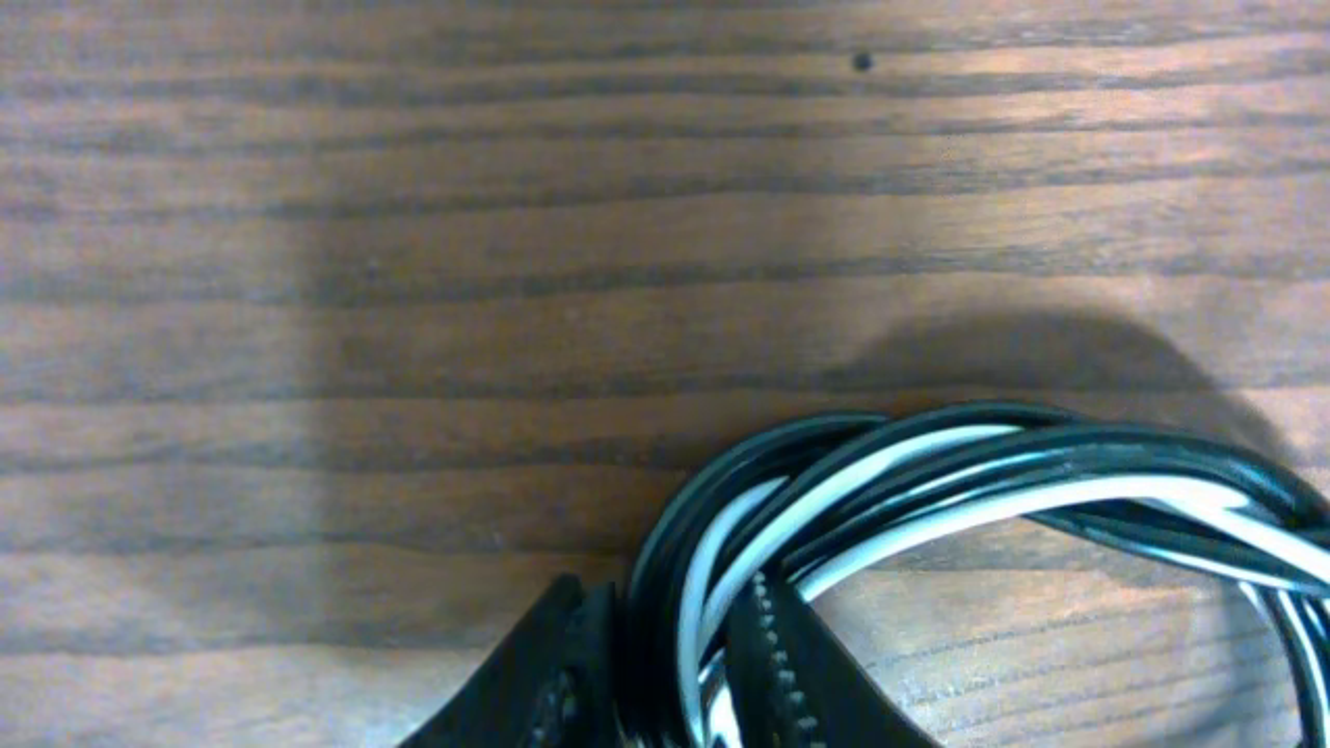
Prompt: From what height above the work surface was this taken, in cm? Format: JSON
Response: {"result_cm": 9.8}

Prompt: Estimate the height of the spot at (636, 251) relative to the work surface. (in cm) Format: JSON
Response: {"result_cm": 0.0}

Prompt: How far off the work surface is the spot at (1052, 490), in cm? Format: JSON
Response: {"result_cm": 1.5}

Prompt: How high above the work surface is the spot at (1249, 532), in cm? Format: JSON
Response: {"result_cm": 1.6}

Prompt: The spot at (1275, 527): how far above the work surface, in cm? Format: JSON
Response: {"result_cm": 1.6}

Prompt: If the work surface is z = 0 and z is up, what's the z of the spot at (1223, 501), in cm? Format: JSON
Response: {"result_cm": 1.6}

